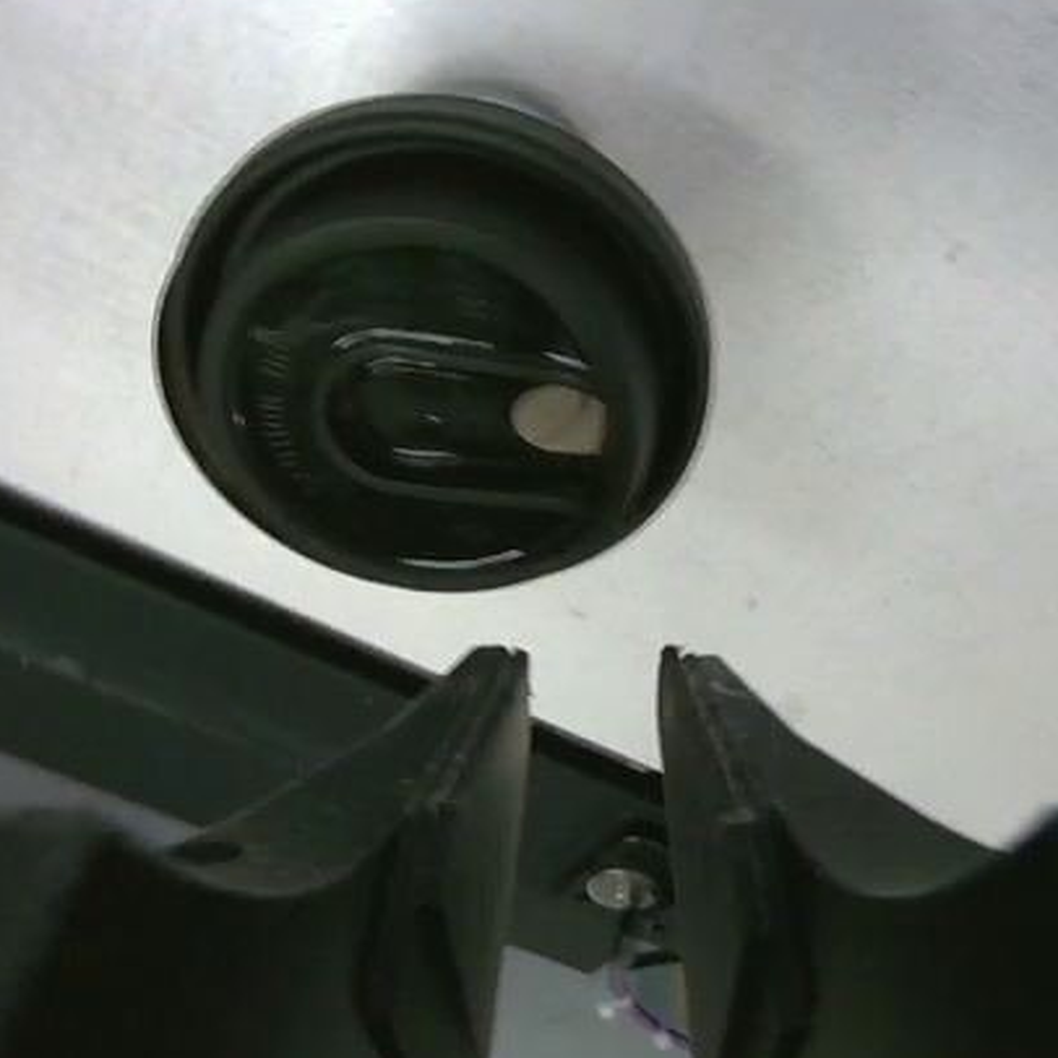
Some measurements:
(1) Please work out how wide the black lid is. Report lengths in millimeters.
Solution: That'd be about 89 mm.
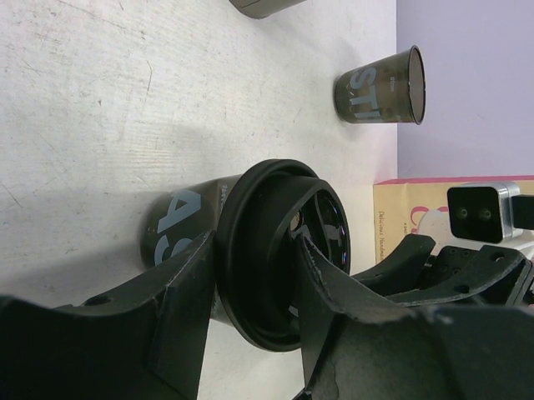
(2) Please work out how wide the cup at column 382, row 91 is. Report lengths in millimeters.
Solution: That'd be about 71 mm.
